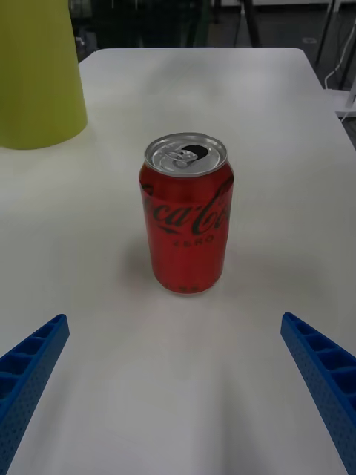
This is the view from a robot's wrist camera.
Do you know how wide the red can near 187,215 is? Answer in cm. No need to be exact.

6 centimeters

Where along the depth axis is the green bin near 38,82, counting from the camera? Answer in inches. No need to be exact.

16 inches

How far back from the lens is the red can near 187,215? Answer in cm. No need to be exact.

19 centimeters

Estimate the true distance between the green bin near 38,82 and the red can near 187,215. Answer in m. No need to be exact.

0.35 meters

